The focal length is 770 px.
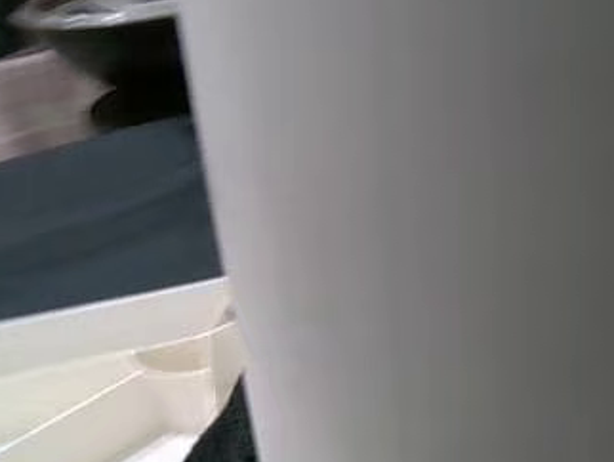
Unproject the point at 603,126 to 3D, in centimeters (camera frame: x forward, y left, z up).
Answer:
(4.0, -1.6, 0.6)

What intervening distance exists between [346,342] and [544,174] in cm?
1.9

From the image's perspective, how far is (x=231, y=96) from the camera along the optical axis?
0.05 m

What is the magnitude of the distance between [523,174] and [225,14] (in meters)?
0.02

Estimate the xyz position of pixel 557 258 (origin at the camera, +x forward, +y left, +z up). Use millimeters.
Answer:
(45, -15, -2)

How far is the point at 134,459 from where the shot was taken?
10.78 inches

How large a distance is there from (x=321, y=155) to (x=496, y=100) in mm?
12

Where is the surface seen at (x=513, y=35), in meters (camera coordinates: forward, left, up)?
(0.040, -0.011, 0.010)

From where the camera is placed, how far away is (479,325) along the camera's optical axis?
48mm

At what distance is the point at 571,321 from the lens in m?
0.05

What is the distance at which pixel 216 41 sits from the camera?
0.166ft

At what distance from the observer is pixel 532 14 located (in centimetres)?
3.9

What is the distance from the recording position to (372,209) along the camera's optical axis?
0.05 meters

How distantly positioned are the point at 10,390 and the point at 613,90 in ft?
0.96

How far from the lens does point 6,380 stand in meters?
0.30

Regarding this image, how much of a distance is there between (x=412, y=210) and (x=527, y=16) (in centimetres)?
1.3

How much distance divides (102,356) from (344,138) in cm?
27.3

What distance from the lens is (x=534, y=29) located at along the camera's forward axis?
39mm
